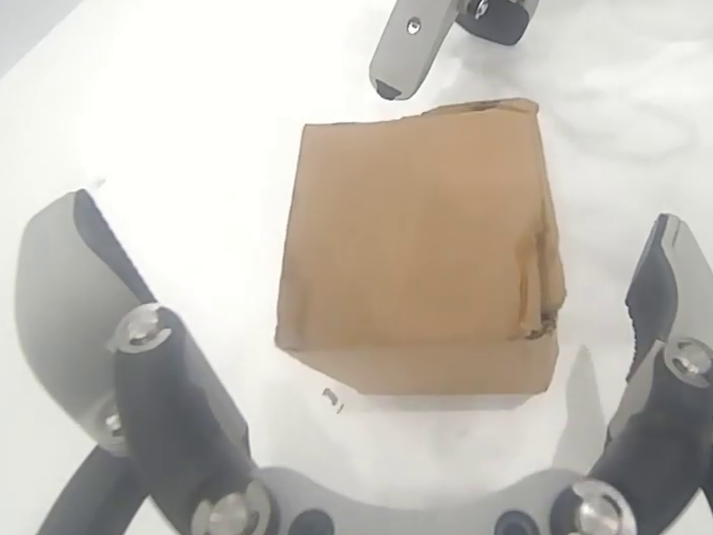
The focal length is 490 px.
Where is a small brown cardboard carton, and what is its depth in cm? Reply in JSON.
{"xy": [423, 278], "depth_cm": 13.8}
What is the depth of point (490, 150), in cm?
15.5
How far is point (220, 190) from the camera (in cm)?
27.6
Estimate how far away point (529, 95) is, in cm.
26.8
